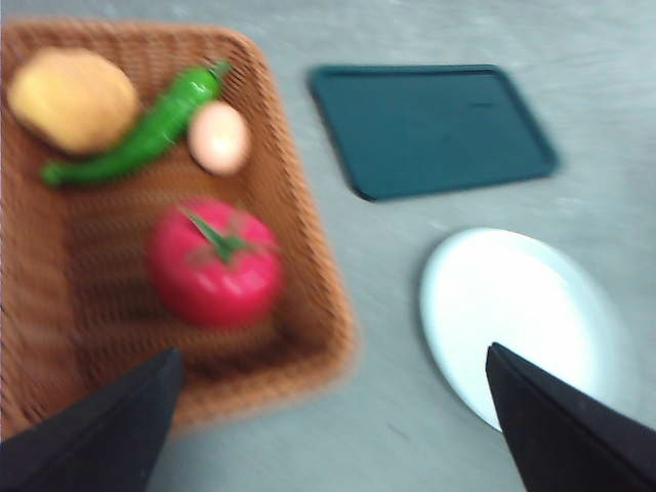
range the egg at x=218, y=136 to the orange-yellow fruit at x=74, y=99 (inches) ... 4
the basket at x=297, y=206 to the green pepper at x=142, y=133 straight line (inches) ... 5
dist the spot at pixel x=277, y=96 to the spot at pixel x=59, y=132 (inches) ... 6
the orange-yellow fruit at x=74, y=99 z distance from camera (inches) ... 12
